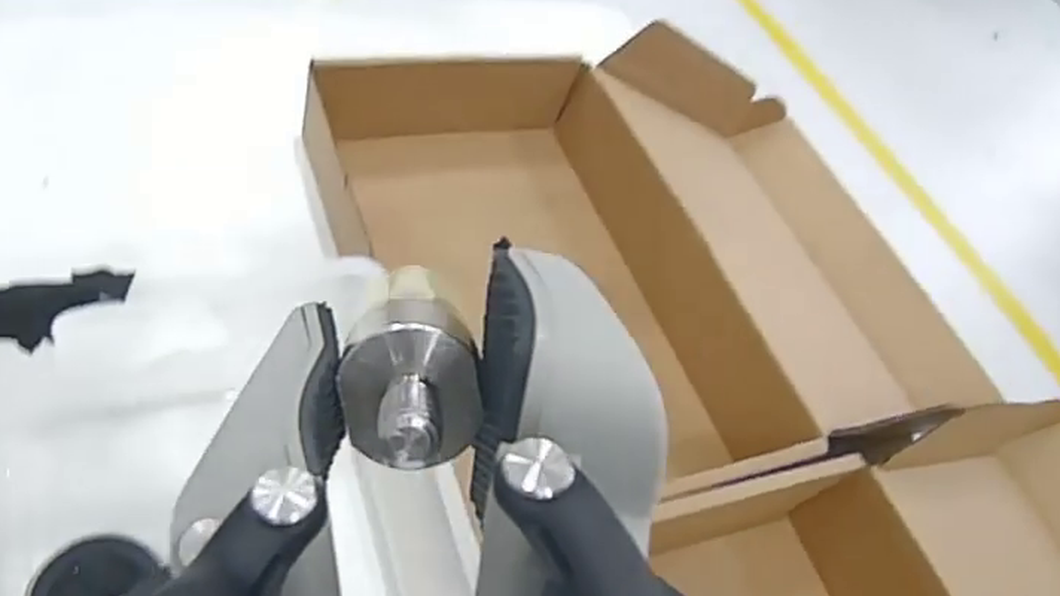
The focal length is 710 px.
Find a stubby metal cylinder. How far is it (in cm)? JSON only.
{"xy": [411, 367], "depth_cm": 11.1}
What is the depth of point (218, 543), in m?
0.081
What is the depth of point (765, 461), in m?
0.354
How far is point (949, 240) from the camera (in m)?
1.593
